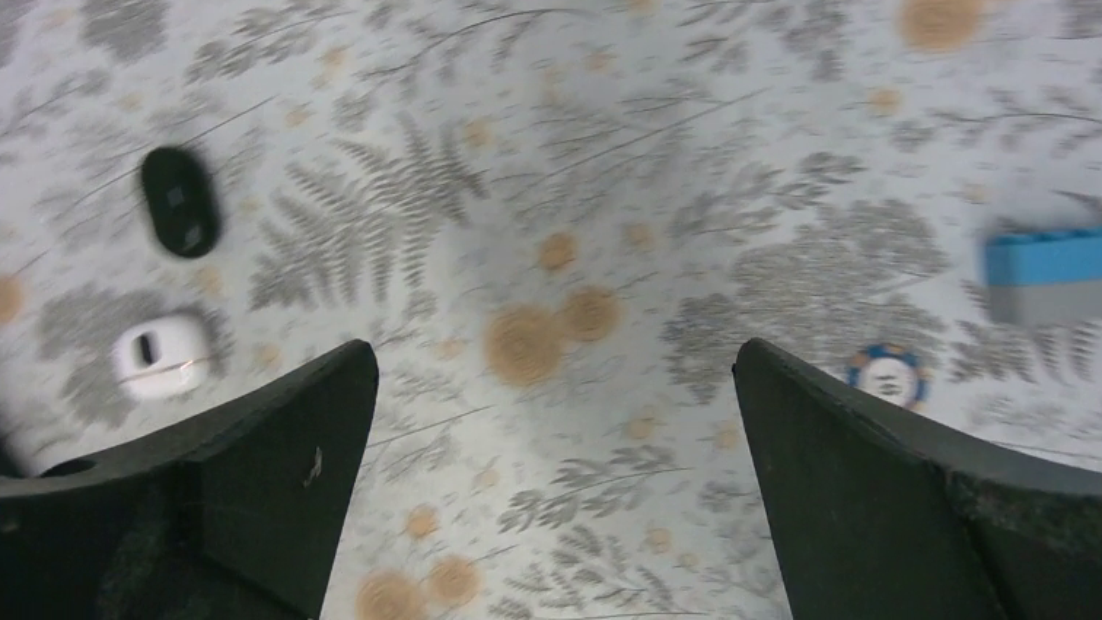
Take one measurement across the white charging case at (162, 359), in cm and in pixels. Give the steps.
True size ≈ 4.4 cm
Opposite edges: (153, 321), (171, 395)
Size in the image = √((171 - 153)² + (395 - 321)²) = 76 px
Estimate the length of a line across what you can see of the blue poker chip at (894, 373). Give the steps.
True size ≈ 4.0 cm
Opposite edges: (853, 357), (926, 387)
Size in the image = √((926 - 853)² + (387 - 357)²) = 79 px
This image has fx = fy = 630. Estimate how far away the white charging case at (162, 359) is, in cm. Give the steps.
Distance from the camera = focal length × true size / size in the image = 630 × 4.4 / 76 = 36.5 cm
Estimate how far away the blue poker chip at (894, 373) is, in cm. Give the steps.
Distance from the camera = focal length × true size / size in the image = 630 × 4.0 / 79 = 31.9 cm
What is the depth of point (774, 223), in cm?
33.6
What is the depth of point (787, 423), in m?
0.116
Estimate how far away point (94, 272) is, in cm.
38.4
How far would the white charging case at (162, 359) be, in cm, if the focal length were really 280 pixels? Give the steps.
Distance from the camera = focal length × true size / size in the image = 280 × 4.4 / 76 = 16.2 cm
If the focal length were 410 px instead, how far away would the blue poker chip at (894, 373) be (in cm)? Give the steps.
Distance from the camera = focal length × true size / size in the image = 410 × 4.0 / 79 = 20.8 cm
